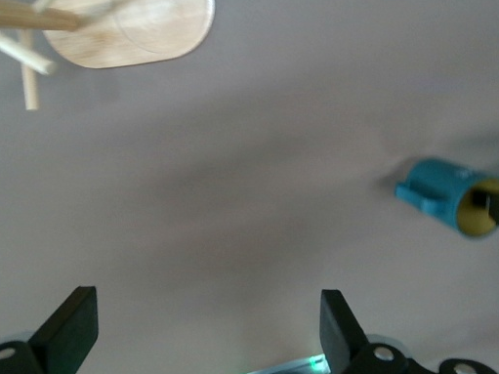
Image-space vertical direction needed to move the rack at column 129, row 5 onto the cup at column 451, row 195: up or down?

Down

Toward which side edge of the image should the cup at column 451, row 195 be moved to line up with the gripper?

Left

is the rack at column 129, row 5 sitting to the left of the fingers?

Yes

